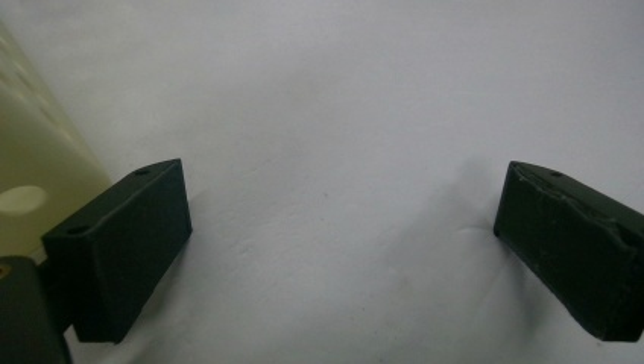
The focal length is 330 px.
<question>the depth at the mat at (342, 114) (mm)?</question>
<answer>115 mm</answer>
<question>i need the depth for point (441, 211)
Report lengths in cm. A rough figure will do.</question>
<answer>10 cm</answer>
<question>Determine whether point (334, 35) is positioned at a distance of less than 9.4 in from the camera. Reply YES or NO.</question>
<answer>YES</answer>
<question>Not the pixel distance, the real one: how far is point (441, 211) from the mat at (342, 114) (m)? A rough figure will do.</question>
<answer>0.05 m</answer>
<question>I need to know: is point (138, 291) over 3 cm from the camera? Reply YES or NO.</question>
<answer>YES</answer>
